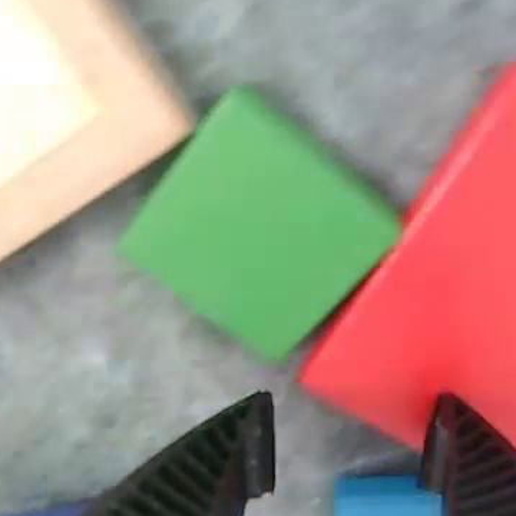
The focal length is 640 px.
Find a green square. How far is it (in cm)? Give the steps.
Position in the image: (260, 222)
Endpoints: (174, 161), (345, 295)
Size in pixels = √((345 - 174)² + (295 - 161)²) = 217 px
Physical size ≈ 3.6 cm
Distance from the camera = focal length × physical size / size in pixels = 640 × 3.6 / 217 = 10.6 cm
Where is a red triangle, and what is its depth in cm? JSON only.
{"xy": [475, 300], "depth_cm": 11.6}
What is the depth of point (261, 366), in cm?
12.9
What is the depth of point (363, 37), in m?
0.101
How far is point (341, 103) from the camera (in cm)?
10.6
